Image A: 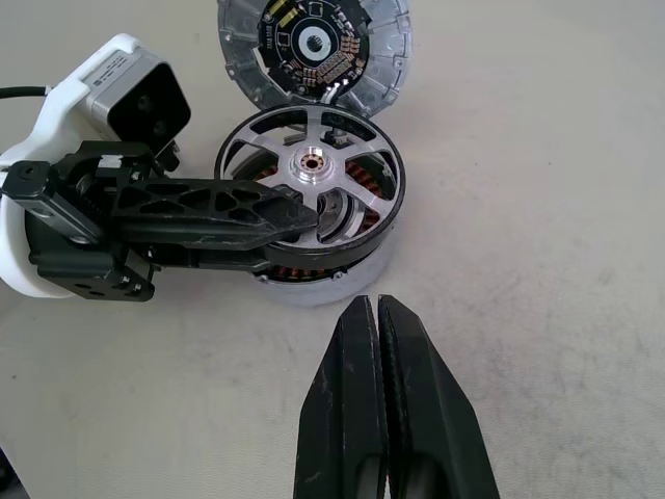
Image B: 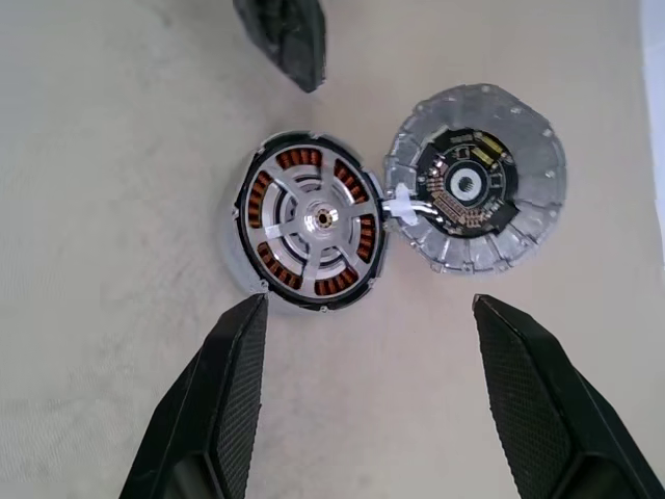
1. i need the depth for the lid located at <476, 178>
Around 0.191 meters.
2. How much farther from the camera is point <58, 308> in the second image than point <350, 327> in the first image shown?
0.077 meters.
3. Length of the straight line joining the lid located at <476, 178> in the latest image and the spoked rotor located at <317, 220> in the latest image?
Around 0.078 meters.
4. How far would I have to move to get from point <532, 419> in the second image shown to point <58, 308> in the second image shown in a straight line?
Around 0.166 meters.
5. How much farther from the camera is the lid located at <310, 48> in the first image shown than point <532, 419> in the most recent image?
0.122 meters.
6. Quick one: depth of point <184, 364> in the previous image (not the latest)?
Around 0.191 meters.
